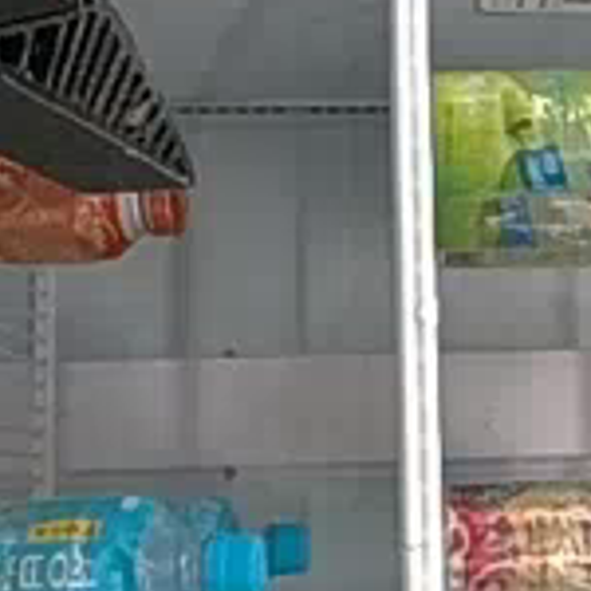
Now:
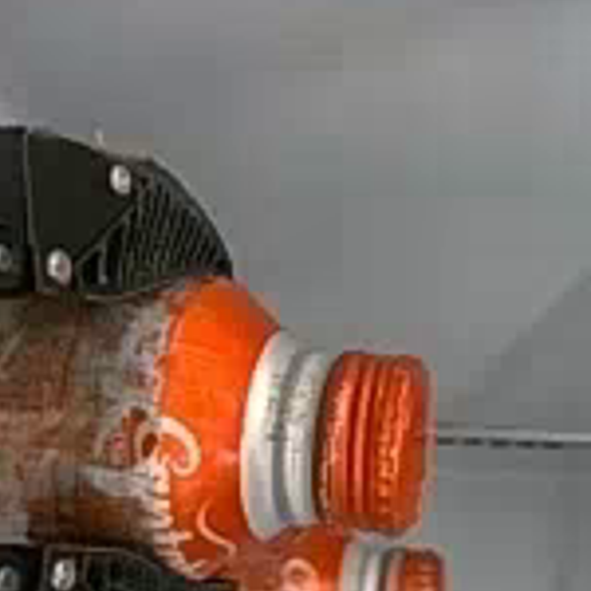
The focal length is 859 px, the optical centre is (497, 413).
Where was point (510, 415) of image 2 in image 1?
[242, 88]
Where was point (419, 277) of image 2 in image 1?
[143, 0]
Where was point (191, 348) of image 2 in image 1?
out of view
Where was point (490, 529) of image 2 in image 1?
[248, 171]
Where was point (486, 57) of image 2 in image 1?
out of view
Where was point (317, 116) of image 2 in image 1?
out of view
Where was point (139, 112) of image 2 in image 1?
out of view
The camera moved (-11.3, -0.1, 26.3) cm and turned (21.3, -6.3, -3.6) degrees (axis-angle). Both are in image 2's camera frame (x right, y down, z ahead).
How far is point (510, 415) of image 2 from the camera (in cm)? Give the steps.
In image 1: (242, 88)
Lens distortion: small
With the camera's turn undone = (242, 88) rotated by (-21.3, 6.3, 3.6) degrees = (365, 414)
Parallax in x = 365 - 510 = -145 px
Pixels from centre = 365 - 497 = -132 px
Depth = (focal length * move right - pixels from centre * move ahead) / parallax = (859 * (-11.3) - (-132) * 26.3) / (-145) = (-9706.7 - (-3471.6)) / (-145) = -6235.1 / (-145) = 43.0 cm
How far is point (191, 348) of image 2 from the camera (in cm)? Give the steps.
In image 1: out of view, so can't triangulate
Estimated depth ≈ 16.2 cm
